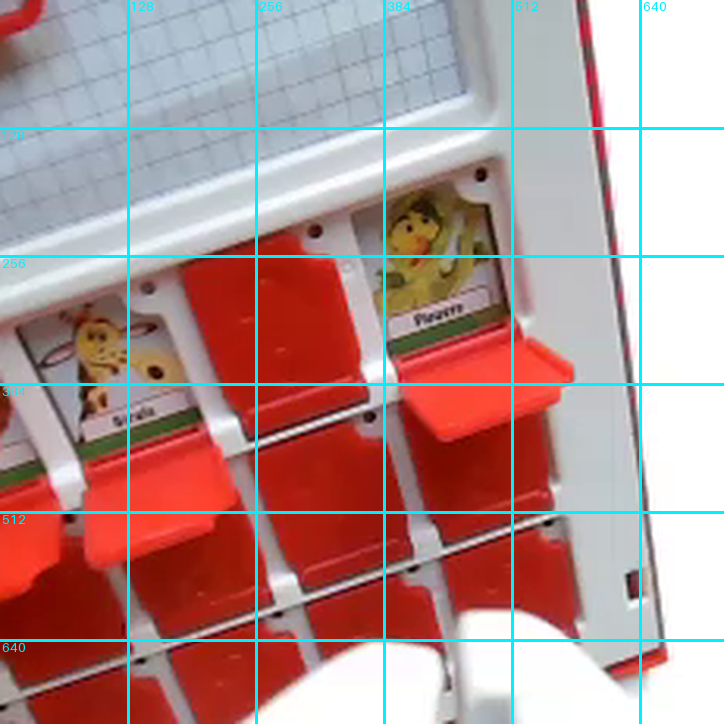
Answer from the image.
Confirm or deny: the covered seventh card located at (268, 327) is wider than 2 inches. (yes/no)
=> no
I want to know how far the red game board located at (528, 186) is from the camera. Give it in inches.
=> The depth of the red game board located at (528, 186) is 7.4 inches.
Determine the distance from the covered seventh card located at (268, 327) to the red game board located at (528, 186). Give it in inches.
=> The distance separating the covered seventh card located at (268, 327) and the red game board located at (528, 186) is roughly 2.0 inches.
